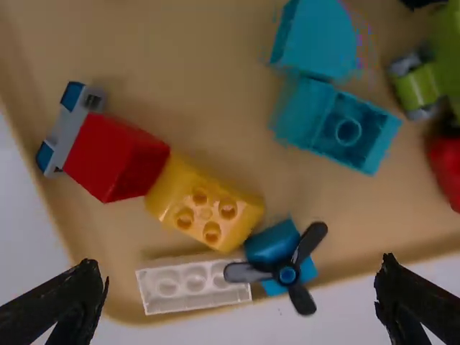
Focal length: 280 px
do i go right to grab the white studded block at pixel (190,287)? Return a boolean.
False
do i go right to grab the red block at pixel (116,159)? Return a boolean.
False
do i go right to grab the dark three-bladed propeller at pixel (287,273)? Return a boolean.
True
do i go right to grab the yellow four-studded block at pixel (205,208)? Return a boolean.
False
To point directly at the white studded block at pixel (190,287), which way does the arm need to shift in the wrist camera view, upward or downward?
down
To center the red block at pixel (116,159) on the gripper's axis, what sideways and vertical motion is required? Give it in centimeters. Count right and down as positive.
(-5.5, -2.4)
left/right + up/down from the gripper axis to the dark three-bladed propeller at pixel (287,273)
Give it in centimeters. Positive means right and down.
(2.7, 4.2)
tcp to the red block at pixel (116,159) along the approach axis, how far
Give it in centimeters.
4.7
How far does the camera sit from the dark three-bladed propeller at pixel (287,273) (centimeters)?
15.2
